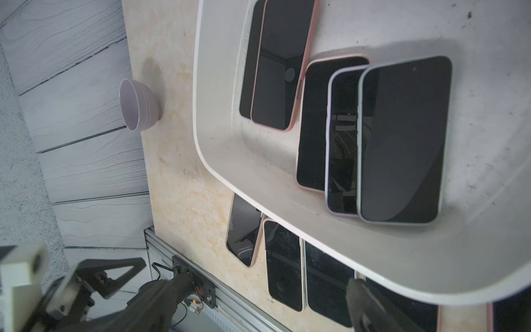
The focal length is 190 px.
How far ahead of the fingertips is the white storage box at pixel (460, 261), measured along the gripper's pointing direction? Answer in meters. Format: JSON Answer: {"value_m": 0.048}
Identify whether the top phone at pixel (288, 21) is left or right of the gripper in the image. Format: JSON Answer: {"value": "right"}
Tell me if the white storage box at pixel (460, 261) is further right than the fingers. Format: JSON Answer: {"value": true}
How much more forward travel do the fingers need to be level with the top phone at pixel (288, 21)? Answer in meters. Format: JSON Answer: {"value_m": 0.231}
